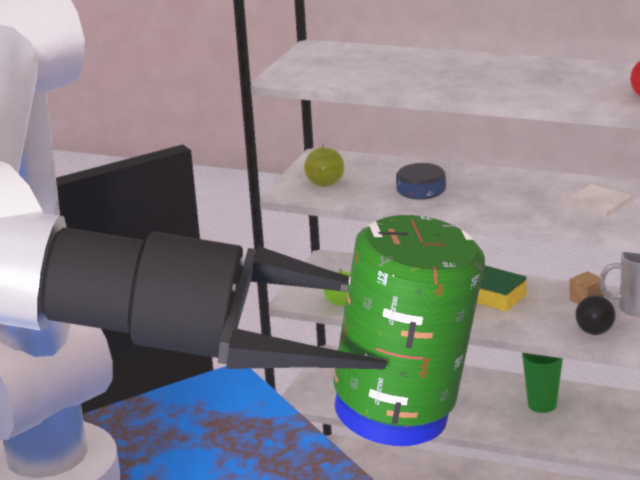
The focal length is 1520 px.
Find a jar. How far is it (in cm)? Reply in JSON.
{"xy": [407, 327], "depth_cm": 89.7}
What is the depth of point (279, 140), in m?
4.293
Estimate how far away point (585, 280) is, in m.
2.645
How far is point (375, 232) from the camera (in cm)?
91.6
